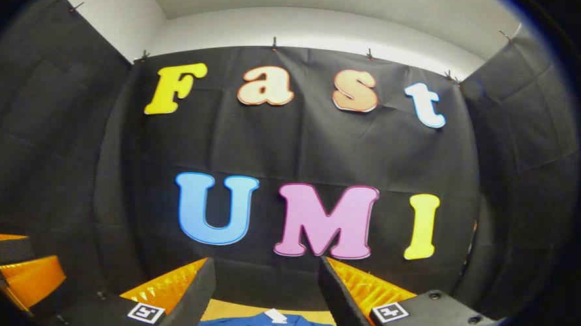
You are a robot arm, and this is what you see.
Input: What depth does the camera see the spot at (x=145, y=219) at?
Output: 34.9 in
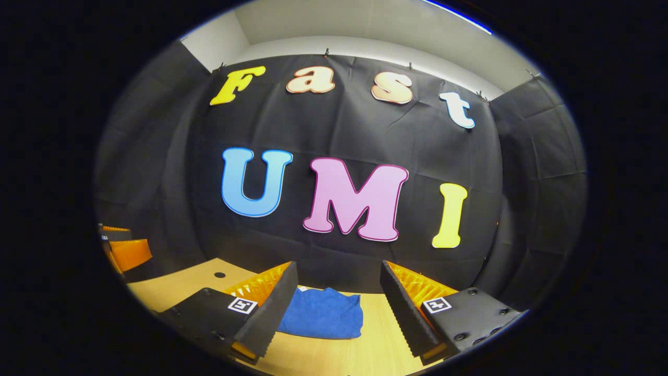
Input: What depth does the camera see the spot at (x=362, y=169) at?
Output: 26.2 in
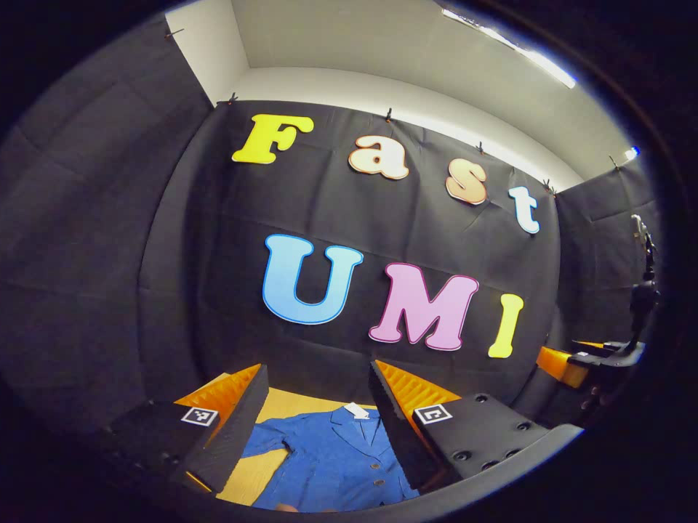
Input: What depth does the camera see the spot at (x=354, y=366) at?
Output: 27.5 in
